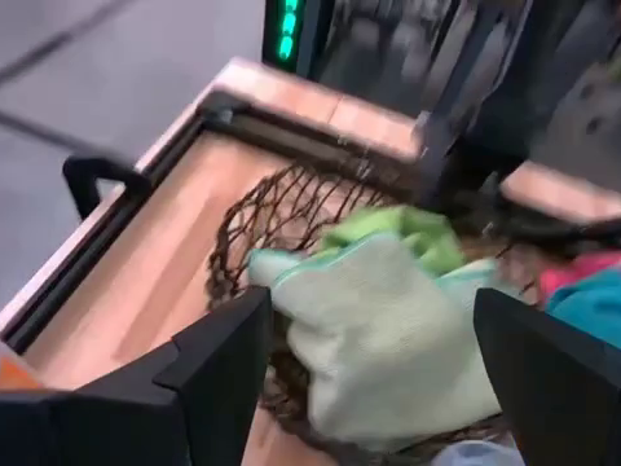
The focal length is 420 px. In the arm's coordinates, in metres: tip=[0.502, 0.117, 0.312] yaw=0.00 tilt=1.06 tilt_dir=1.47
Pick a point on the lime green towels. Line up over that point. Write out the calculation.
Lime green towels: pixel (410, 229)
Going straight down, the gripper lands: below the picture
Gap right in the picture ≈ 0.096 m
Gap up in the picture ≈ 0.216 m
Picture right, in the arm's axes = (cos(yaw), sin(yaw)) = (cos(0.00), sin(0.00)) = (1.000, 0.000)
Picture up, in the arm's axes = (-sin(yaw), cos(yaw)) = (0.000, 1.000)
Move = gap right × picture right + gap up × picture up = 0.096 × (1.000, 0.000) + 0.216 × (0.000, 1.000) = (0.096, 0.216) m
Target = tip + move = (0.502, 0.117) + (0.096, 0.216) = (0.598, 0.333) m
Distance to move = √(0.096² + 0.216²) = 0.236 m
Lined up already (within 0.02 m)? 0.236 ≥ 0.02, so no
